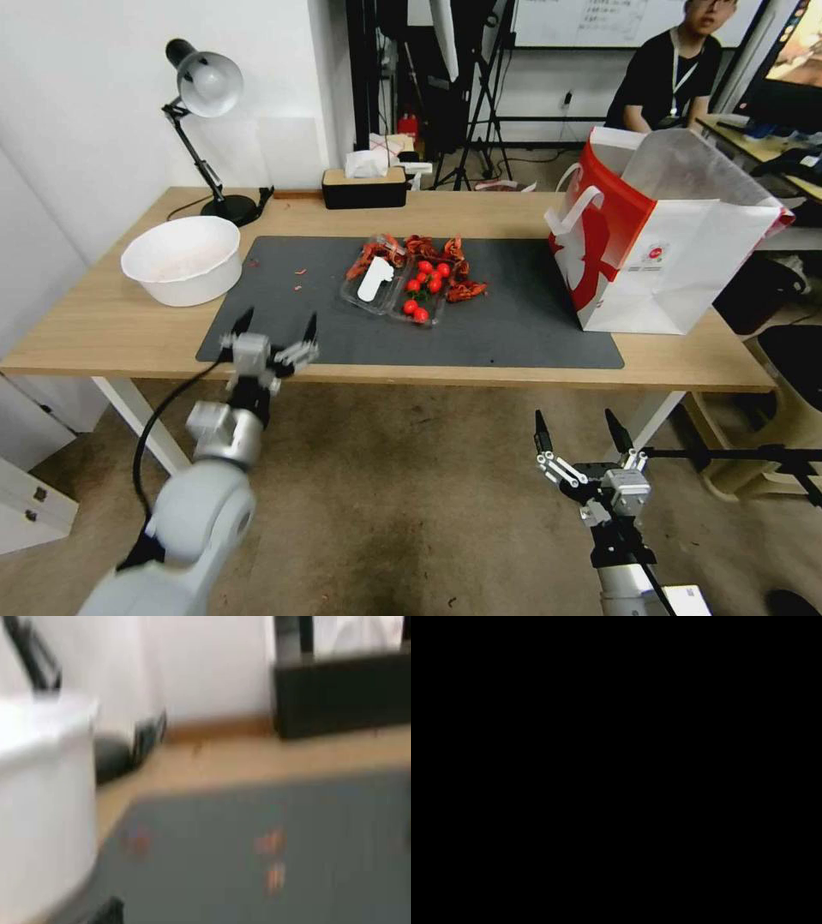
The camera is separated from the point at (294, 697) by 0.649 metres.
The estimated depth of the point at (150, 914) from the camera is 0.334 metres.
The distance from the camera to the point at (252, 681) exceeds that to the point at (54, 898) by 0.384 metres.
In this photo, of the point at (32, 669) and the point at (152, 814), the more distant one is the point at (32, 669).
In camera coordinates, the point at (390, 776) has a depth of 0.485 metres.
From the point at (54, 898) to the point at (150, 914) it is 0.069 metres.
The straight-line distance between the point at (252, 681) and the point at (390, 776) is 0.296 metres.
